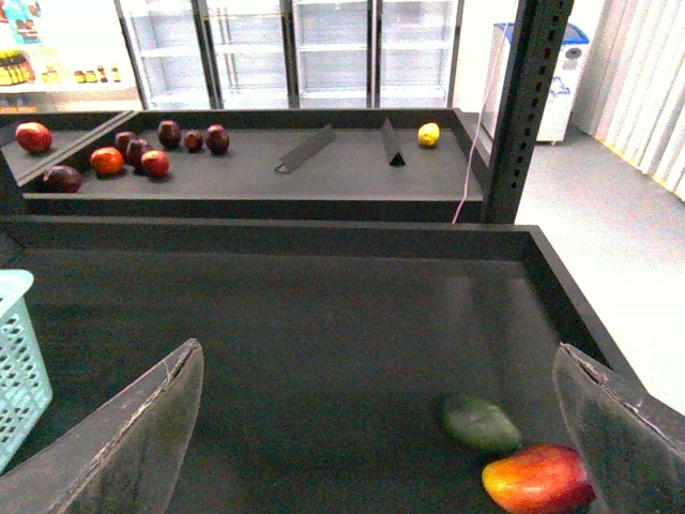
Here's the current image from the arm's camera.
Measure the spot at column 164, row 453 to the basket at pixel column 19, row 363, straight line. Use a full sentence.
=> Measured point to point, the spot at column 164, row 453 and the basket at pixel column 19, row 363 are 0.554 metres apart.
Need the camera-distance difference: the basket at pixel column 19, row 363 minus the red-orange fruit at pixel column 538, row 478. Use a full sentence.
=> The basket at pixel column 19, row 363 sits deeper in the scene than the red-orange fruit at pixel column 538, row 478, by 0.072 metres.
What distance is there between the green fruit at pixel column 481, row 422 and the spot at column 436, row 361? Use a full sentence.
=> distance from the green fruit at pixel column 481, row 422 to the spot at column 436, row 361 is roughly 0.145 metres
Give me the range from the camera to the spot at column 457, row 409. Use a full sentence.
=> From the look of it, the spot at column 457, row 409 is 0.508 metres from the camera.
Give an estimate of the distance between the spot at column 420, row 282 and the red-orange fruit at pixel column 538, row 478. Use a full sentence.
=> The distance from the spot at column 420, row 282 to the red-orange fruit at pixel column 538, row 478 is 0.407 metres.
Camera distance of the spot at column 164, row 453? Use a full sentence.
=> The image puts the spot at column 164, row 453 at a depth of 0.081 metres.
